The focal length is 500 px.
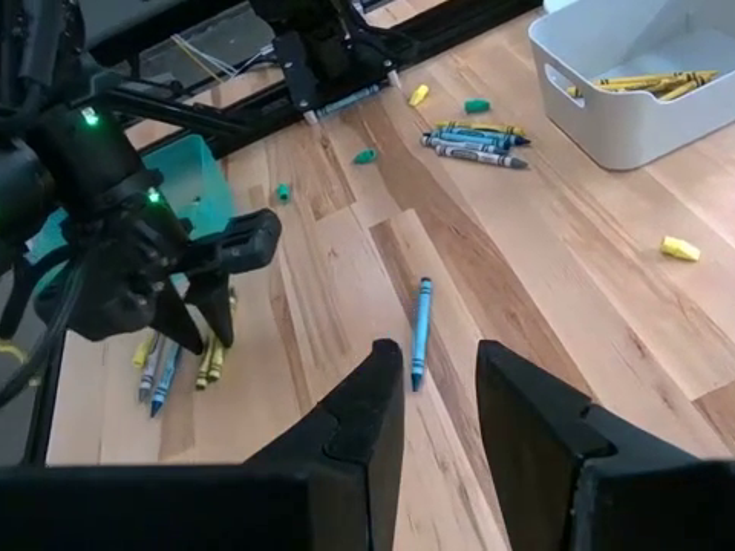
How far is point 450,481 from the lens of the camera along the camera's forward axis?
296 mm

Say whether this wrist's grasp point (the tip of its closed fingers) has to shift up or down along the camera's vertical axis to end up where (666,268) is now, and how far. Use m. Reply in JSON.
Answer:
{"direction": "up", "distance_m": 0.023}

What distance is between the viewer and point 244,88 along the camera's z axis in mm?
695

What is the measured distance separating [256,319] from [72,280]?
160mm

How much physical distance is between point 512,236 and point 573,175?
79 mm

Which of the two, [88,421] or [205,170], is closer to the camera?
[88,421]

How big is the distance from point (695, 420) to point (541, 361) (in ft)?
0.302

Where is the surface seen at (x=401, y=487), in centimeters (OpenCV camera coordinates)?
(2.2, 13.1, 30.4)

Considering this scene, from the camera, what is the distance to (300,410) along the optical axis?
362 millimetres

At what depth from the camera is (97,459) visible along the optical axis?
39.8 cm

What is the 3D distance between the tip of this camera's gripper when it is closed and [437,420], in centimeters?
22.8

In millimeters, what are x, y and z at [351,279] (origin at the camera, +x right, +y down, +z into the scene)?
(-13, 3, 421)

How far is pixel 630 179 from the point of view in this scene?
380 mm

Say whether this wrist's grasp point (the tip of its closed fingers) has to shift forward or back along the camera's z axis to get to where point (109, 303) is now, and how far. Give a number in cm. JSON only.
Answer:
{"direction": "forward", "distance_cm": 18.8}

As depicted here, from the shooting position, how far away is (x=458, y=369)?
33.7cm

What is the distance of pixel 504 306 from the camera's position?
1.160 ft

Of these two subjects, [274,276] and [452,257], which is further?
[274,276]

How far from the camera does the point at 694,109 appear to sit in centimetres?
34.9

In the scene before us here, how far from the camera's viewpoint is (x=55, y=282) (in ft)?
1.037

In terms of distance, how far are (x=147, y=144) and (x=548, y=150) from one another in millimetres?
482

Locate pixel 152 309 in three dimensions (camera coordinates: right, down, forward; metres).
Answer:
(-0.132, 0.021, 0.315)

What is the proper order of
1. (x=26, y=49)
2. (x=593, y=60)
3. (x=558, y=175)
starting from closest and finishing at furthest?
(x=26, y=49), (x=558, y=175), (x=593, y=60)

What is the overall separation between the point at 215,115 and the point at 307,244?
0.737 feet

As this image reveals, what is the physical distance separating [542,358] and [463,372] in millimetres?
54

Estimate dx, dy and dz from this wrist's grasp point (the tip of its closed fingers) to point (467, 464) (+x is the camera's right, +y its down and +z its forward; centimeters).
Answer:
(4.4, 9.7, 19.0)

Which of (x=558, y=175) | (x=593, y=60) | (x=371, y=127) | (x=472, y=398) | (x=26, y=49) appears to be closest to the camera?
(x=26, y=49)

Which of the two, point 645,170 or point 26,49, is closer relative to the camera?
point 26,49
